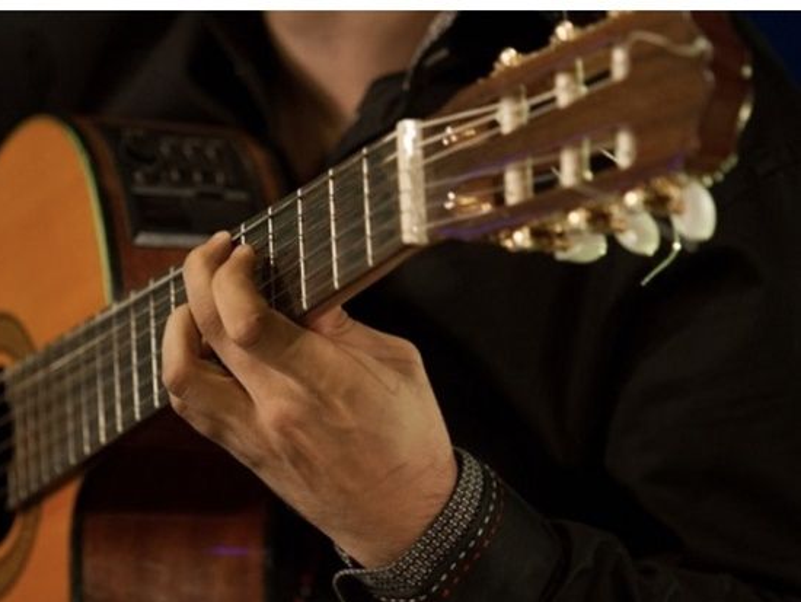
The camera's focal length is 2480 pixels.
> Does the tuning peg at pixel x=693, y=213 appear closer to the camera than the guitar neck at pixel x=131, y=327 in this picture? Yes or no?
Yes
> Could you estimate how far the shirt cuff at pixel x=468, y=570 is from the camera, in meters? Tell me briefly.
The depth of the shirt cuff at pixel x=468, y=570 is 1.119 m.
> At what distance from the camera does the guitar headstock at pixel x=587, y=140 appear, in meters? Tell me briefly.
In this image, the depth of the guitar headstock at pixel x=587, y=140 is roughly 0.947 m.
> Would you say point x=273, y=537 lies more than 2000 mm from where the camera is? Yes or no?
No
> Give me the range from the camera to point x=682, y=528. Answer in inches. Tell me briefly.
Looking through the camera, point x=682, y=528 is about 47.3 in away.
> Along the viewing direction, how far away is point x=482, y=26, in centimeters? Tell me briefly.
Point x=482, y=26 sits 131.9 cm from the camera.
